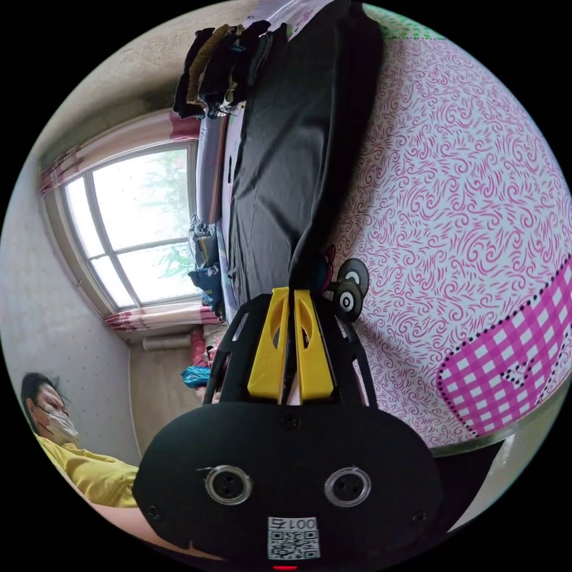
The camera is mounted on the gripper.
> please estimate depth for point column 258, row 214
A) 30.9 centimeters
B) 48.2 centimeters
A
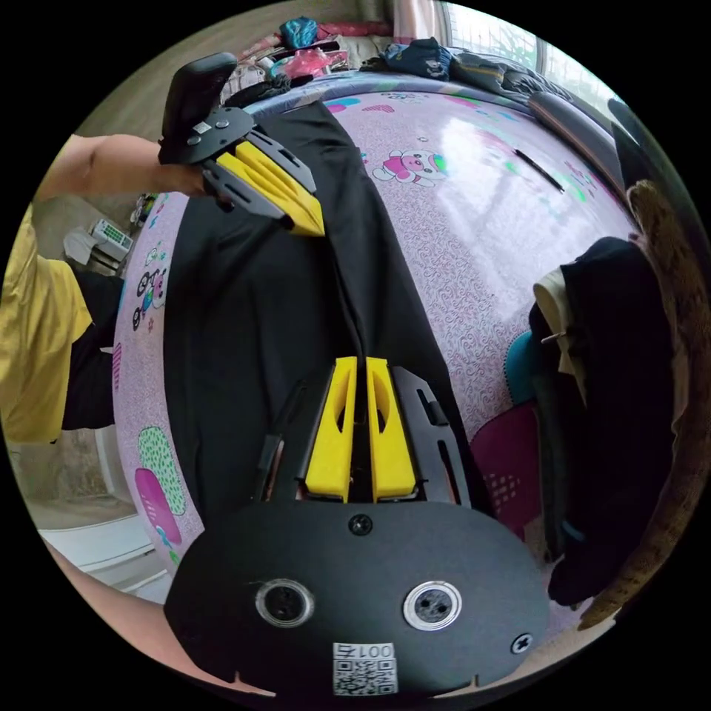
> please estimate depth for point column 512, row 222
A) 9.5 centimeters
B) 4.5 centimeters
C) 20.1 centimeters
C
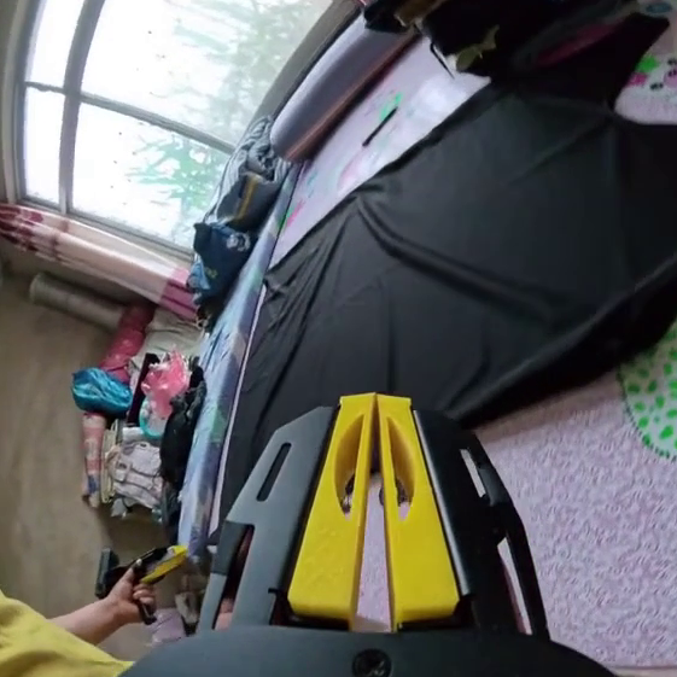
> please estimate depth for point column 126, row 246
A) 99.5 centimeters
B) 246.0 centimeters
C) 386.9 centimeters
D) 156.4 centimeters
B
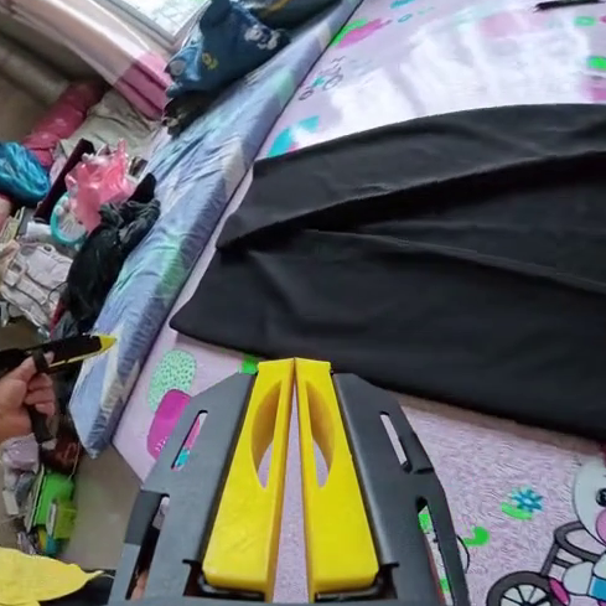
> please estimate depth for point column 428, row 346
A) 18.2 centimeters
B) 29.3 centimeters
B
